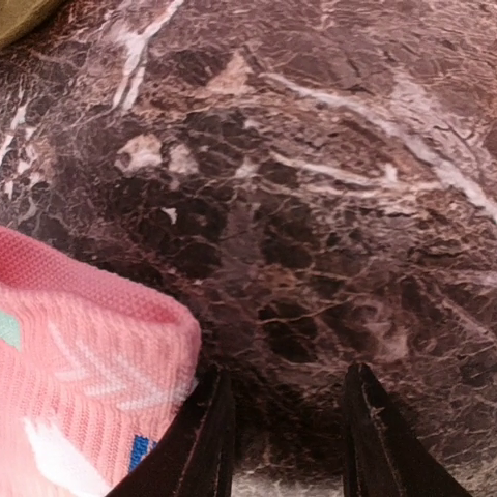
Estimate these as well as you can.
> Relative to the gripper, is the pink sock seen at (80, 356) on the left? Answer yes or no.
Yes
